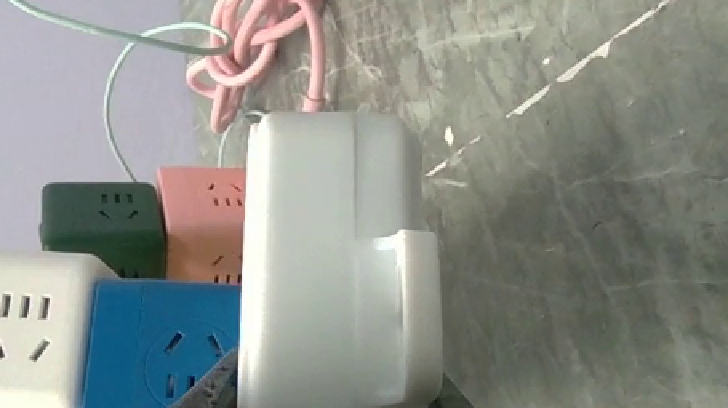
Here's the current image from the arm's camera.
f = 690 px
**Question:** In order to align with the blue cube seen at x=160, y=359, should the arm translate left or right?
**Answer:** left

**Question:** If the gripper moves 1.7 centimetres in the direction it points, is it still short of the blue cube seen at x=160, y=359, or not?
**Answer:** yes

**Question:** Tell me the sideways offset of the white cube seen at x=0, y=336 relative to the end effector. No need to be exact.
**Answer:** 11 centimetres left

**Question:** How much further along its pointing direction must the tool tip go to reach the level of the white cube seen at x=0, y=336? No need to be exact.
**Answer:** ~4 centimetres

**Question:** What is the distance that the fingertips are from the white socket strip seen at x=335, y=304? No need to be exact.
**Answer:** ~4 centimetres

